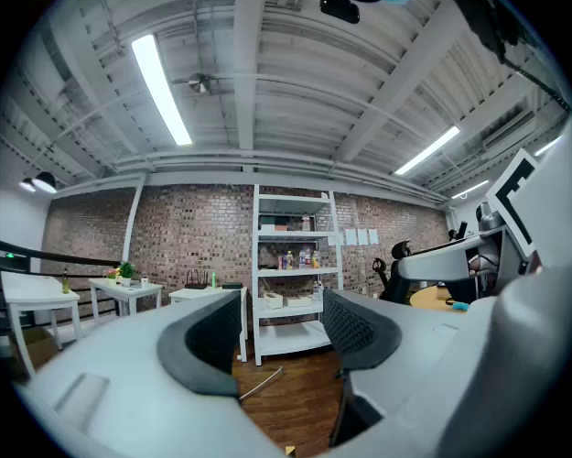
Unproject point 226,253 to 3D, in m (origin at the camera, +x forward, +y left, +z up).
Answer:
(1.875, 0.852, -0.351)

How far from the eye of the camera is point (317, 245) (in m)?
2.09

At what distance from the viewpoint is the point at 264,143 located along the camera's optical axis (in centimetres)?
200.8

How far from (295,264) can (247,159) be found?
170.6 cm

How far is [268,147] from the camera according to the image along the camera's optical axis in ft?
6.85

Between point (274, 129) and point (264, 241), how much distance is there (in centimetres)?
166.3

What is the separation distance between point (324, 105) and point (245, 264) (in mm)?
2368

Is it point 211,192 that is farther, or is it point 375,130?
point 211,192

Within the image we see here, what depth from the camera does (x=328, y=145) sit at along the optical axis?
2045 mm

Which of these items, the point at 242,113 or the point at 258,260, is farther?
the point at 258,260

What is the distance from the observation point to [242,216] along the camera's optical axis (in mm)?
2043

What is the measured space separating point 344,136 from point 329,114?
492mm

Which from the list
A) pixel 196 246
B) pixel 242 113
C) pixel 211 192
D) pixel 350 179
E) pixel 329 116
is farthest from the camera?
pixel 350 179

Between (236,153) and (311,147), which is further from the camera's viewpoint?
(311,147)

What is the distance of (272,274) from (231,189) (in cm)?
154.0

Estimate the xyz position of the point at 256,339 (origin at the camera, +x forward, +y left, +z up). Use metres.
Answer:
(1.139, 0.285, -1.089)

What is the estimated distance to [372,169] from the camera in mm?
2495

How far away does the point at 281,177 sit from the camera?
230.5 cm

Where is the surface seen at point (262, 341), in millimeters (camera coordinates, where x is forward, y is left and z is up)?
(1316, 267, -1281)

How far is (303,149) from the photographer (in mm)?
2170

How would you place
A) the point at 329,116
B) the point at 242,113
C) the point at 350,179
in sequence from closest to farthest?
1. the point at 242,113
2. the point at 329,116
3. the point at 350,179

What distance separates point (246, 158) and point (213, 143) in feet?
2.24

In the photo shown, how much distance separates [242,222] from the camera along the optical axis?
202.0cm
